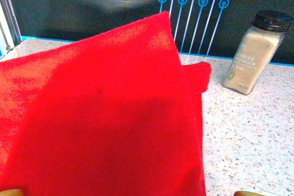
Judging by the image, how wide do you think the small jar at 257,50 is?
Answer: 0.044 m
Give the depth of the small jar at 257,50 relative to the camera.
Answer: 0.269 m
